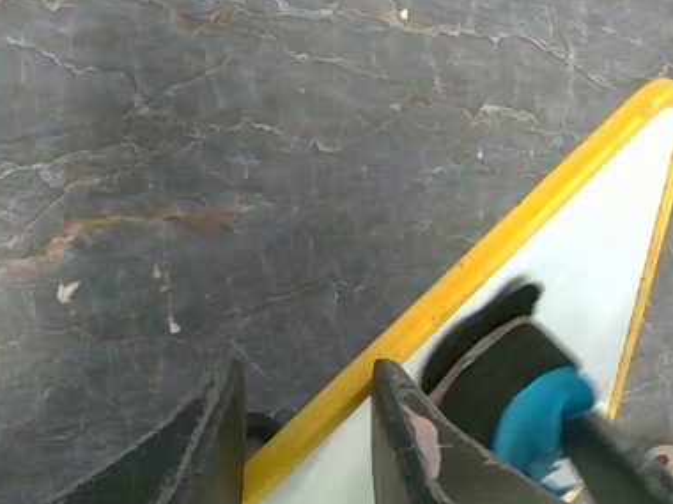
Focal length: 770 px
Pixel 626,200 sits 0.192 metres from the camera.
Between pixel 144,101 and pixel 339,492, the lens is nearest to pixel 339,492.
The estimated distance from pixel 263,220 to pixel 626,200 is 0.190 metres.
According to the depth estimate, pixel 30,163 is 0.309 metres from the camera.
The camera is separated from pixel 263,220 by 0.350 metres.
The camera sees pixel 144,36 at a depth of 0.327 metres.
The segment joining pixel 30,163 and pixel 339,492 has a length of 0.209 metres.
